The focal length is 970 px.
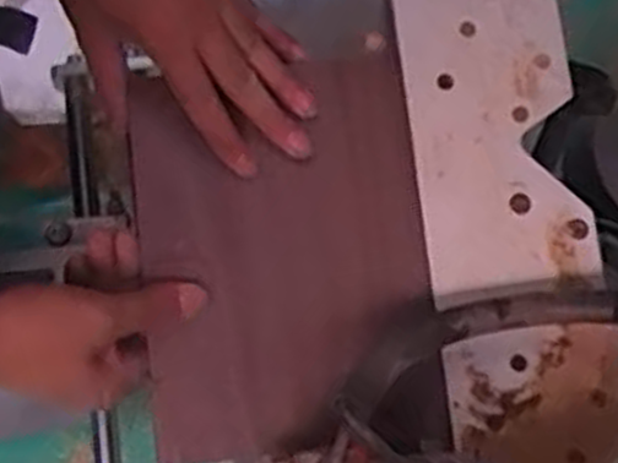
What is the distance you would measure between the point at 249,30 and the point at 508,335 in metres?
0.250

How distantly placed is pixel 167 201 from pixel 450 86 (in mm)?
198

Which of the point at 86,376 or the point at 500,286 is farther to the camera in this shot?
the point at 500,286

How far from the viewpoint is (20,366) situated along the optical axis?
20.61 inches

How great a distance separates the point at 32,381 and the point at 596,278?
1.150ft

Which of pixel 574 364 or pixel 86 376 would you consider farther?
pixel 574 364

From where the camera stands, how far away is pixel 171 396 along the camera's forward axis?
0.595m

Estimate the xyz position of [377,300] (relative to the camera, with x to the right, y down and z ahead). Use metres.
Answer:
(0.042, 0.043, 0.610)

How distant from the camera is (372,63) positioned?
2.098 feet

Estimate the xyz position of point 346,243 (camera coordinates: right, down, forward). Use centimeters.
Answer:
(2.3, 0.7, 61.9)

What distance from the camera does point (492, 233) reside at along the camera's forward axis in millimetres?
624

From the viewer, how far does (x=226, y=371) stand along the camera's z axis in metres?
0.599

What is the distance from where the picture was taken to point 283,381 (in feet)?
1.962

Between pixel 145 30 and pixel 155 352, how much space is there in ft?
0.645

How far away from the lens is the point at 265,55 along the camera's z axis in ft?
2.021

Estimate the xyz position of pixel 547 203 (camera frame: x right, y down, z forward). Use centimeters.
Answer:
(15.2, -1.8, 63.0)

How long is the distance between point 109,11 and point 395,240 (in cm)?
22.6

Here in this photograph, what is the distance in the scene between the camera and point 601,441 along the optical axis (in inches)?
23.87

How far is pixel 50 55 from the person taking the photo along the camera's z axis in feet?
5.027

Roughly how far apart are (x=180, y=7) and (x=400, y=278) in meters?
0.215

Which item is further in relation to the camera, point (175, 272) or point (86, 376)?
point (175, 272)
